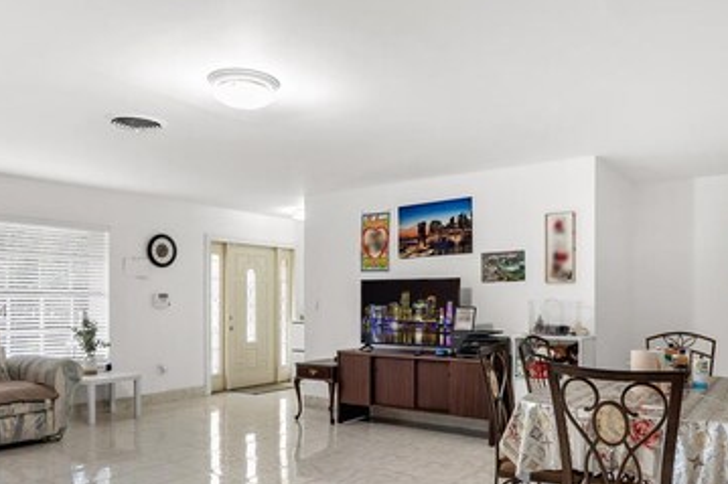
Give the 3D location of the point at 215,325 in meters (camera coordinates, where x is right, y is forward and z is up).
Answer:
(-1.94, 8.09, -1.13)

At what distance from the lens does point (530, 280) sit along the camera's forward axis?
17.9 ft

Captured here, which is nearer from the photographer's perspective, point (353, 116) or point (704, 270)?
point (353, 116)

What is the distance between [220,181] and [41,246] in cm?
197

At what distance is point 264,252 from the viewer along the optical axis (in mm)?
8838

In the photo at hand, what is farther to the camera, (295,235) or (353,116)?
(295,235)

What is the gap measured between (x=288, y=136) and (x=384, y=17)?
2.06 metres

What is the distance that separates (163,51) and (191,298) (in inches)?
196

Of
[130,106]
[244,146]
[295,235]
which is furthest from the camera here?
[295,235]

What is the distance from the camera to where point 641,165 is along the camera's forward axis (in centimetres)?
546

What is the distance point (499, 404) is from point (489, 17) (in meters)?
1.84

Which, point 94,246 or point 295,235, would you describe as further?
point 295,235

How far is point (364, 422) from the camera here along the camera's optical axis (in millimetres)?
5902

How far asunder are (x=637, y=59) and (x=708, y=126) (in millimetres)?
1504

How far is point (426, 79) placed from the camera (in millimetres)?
3511

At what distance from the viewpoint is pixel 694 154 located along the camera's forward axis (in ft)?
16.6

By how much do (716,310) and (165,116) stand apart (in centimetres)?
518

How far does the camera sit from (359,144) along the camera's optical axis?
491 centimetres

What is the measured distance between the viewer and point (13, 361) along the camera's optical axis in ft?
18.6

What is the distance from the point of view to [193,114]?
4.21m

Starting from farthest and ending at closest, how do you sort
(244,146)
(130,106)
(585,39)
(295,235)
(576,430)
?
1. (295,235)
2. (244,146)
3. (130,106)
4. (585,39)
5. (576,430)

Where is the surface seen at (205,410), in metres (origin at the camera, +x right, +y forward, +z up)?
(-1.75, 6.67, -1.88)

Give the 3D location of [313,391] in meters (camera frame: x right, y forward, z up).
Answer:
(-0.60, 7.16, -1.81)
